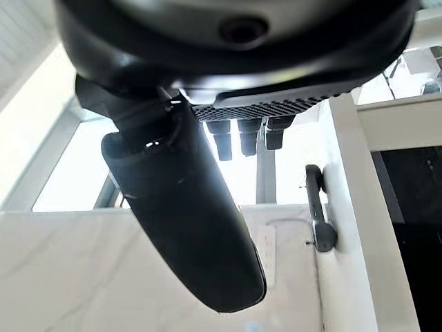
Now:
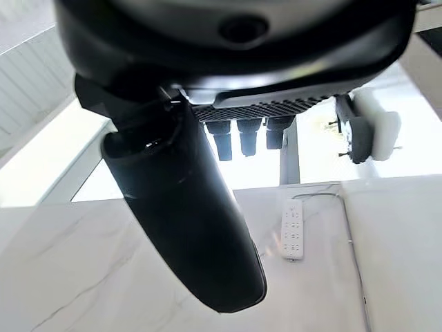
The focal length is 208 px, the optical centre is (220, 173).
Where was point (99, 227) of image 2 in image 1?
[69, 246]
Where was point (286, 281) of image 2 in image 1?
[258, 311]
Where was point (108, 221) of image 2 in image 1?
[78, 240]
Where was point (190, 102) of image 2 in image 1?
on the gripper
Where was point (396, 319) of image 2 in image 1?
out of view
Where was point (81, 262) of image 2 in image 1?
[54, 286]
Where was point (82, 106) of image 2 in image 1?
on the gripper
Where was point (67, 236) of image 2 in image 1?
[35, 255]
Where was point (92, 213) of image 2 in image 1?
[59, 229]
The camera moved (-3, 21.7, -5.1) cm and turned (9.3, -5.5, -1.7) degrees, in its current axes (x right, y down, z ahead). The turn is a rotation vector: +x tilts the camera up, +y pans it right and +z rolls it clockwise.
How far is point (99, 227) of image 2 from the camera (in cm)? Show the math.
Same point in image 1: (69, 246)
Lens distortion: small
With the camera's turn undone = (69, 246) rotated by (-9.3, 5.5, 1.7) degrees = (86, 276)
Parallax in y = 276 - 227 = 49 px
Pixels from centre = 276 - 173 = 103 px
Depth = (focal length × move down - pixels from centre × move ahead) / parallax = (208 × 21.7 - 103 × (-5.1)) / 49 = (4513.6 - (-525.3)) / 49 = 5038.9 / 49 = 102.8 cm
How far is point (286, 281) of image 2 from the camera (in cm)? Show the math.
Same point in image 1: (258, 311)
Lens distortion: small
With the camera's turn undone = (258, 311) rotated by (-9.3, 5.5, 1.7) degrees = (281, 372)
Parallax in y = 372 - 281 = 91 px
Pixels from centre = 372 - 173 = 199 px
Depth = (focal length × move down - pixels from centre × move ahead) / parallax = (208 × 21.7 - 199 × (-5.1)) / 91 = (4513.6 - (-1014.9)) / 91 = 5528.5 / 91 = 60.8 cm
